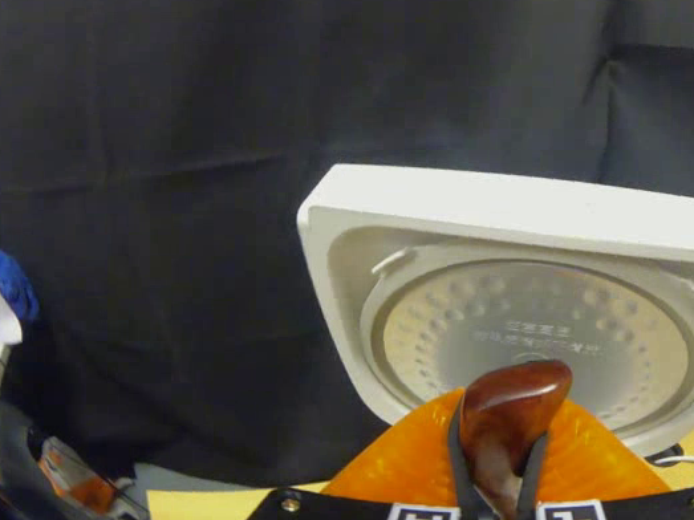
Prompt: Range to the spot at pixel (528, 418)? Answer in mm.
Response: Its depth is about 97 millimetres.

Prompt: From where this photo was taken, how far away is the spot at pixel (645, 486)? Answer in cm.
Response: Roughly 7.0 centimetres.

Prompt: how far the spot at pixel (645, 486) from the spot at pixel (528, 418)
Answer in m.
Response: Best guess: 0.037 metres.

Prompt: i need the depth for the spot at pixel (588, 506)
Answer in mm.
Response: It's 65 millimetres away.

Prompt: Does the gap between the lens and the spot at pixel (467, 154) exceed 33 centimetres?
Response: Yep.

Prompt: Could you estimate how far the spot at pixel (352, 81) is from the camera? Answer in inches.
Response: 29.1 inches, roughly.

